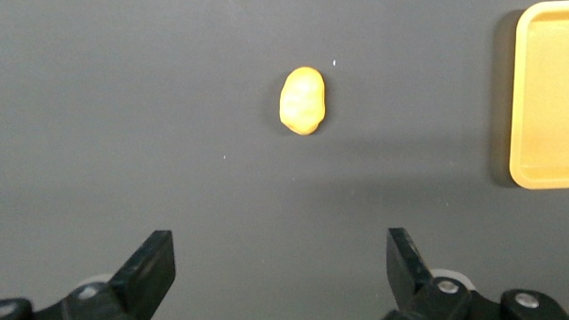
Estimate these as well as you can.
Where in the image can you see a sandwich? no sandwich visible
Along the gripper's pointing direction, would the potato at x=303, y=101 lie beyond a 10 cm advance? yes
